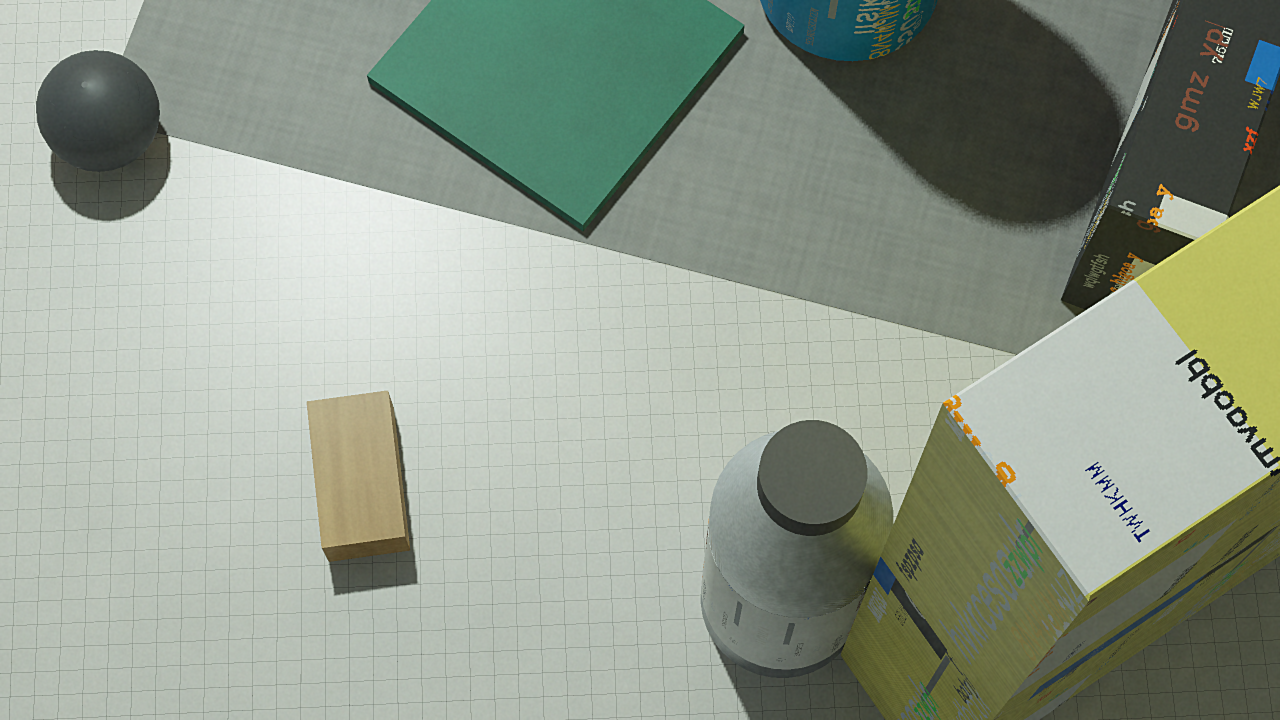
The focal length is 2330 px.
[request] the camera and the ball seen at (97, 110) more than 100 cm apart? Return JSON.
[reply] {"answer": false}
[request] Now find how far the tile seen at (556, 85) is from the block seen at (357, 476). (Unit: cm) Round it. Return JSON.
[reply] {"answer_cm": 16}
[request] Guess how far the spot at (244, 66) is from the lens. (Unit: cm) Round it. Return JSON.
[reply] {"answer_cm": 85}
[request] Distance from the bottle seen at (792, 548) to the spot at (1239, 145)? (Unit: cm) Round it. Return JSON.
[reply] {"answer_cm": 21}
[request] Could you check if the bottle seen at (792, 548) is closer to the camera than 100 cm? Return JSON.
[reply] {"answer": true}
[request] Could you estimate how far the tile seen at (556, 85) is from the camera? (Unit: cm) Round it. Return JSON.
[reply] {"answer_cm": 84}
